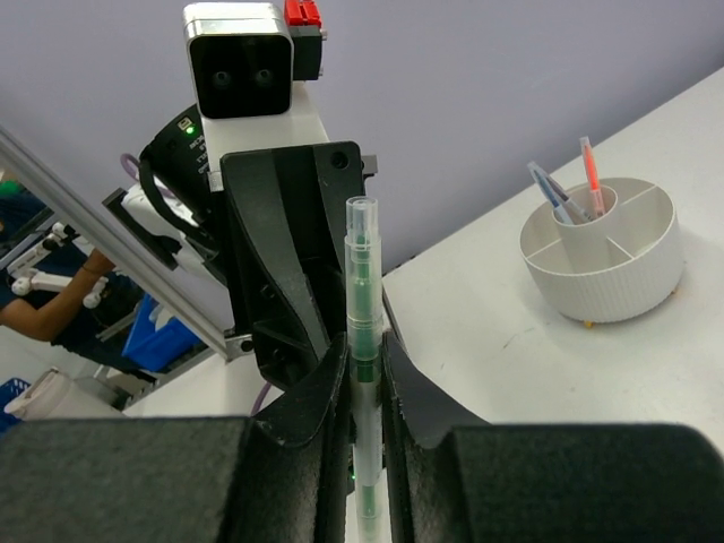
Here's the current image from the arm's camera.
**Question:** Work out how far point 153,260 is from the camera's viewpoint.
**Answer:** 28.5 inches

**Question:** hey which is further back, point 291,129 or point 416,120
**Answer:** Point 416,120

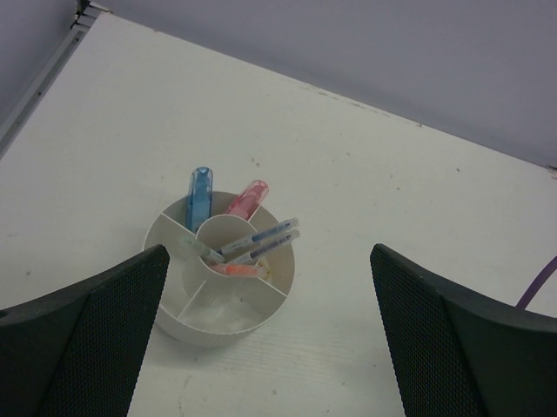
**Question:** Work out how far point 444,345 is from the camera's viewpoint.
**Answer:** 3.5 inches

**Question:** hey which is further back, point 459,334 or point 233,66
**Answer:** Point 233,66

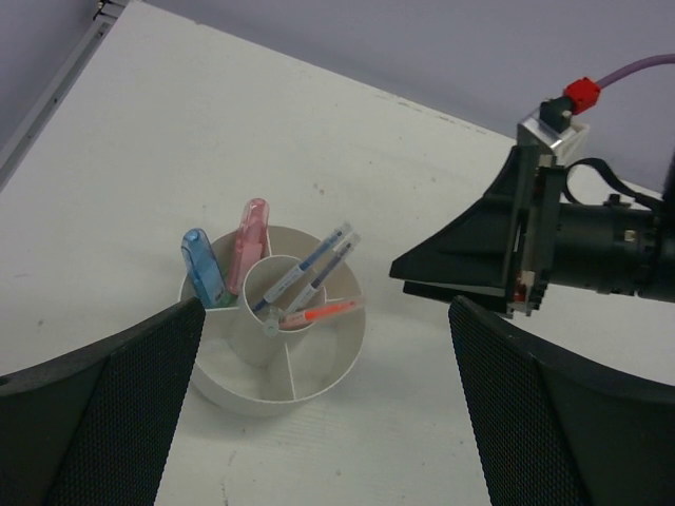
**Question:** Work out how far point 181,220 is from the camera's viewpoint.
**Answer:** 16.9 inches

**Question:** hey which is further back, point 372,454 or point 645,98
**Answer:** Point 645,98

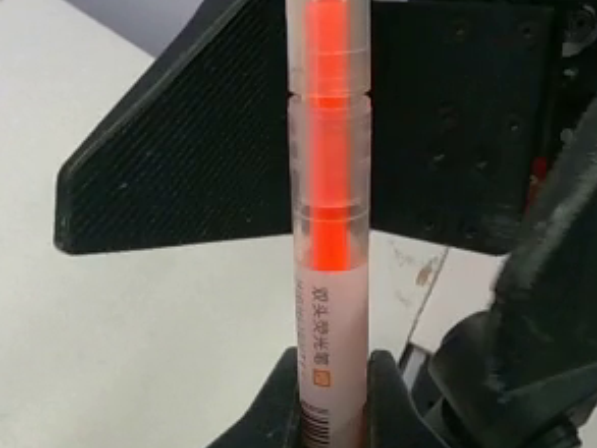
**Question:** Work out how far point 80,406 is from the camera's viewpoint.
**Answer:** 17.6 inches

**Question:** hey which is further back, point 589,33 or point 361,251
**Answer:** Point 589,33

